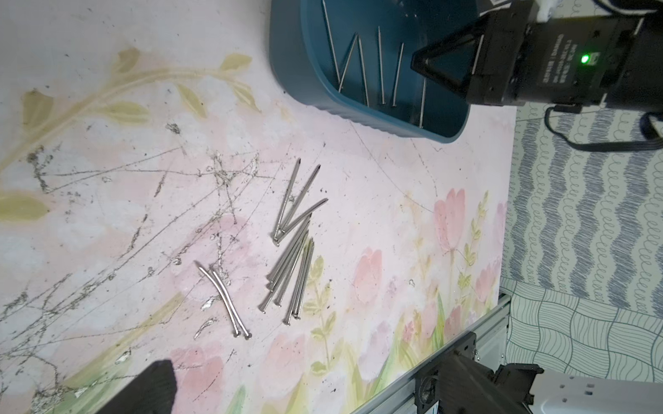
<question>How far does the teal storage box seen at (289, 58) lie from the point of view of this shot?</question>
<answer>20.6 centimeters, roughly.</answer>
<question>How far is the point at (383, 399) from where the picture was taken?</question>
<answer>Maybe 40.4 centimeters.</answer>
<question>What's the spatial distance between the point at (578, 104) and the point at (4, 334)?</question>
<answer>Somewhere around 40.1 centimeters.</answer>
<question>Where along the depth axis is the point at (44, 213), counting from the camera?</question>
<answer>I'd estimate 15.0 centimeters.</answer>
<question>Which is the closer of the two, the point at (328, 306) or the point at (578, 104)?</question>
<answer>The point at (578, 104) is closest.</answer>
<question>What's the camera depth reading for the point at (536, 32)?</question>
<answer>Close to 23.0 centimeters.</answer>
